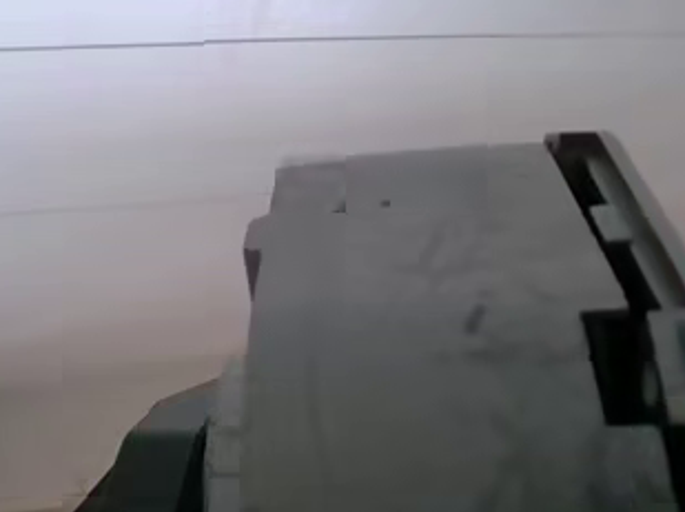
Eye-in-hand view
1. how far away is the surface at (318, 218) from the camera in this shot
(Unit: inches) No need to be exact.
4 in
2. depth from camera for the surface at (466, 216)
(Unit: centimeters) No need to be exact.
9 cm
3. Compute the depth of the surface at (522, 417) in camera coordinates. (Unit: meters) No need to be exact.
0.07 m
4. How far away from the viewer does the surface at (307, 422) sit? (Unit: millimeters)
71 mm
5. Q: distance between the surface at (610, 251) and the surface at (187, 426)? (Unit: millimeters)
43 mm
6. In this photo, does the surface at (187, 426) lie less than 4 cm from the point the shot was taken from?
No
